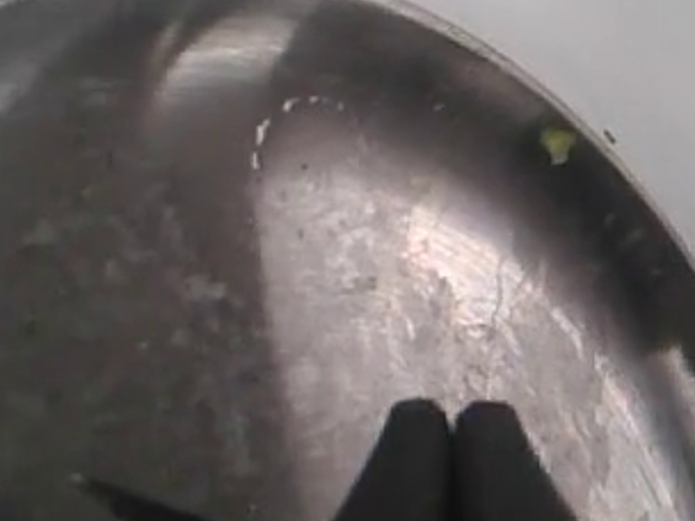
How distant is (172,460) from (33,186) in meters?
0.040

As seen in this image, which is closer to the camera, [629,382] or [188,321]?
[188,321]

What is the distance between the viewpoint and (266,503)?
16.3 cm

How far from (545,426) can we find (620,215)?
4.7cm

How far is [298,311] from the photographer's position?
175 millimetres

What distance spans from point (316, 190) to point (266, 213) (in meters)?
0.012

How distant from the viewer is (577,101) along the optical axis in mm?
247

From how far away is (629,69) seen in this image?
0.268m

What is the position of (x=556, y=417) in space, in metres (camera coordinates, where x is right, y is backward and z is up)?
(0.040, -0.215, -0.030)

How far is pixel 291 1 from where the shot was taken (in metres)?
0.173

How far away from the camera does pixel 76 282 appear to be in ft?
0.489

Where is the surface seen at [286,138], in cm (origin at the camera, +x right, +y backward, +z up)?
(-1.0, -18.0, 2.0)

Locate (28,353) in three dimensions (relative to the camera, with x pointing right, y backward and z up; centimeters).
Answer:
(-3.9, -14.2, -1.1)

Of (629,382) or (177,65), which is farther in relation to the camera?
(629,382)

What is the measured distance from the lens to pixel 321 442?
172 millimetres

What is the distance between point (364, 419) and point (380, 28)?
65mm

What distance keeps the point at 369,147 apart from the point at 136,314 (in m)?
0.055

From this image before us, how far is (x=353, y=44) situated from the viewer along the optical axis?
18.5cm

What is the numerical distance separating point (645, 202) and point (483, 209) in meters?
0.043

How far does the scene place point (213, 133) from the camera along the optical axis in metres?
0.170
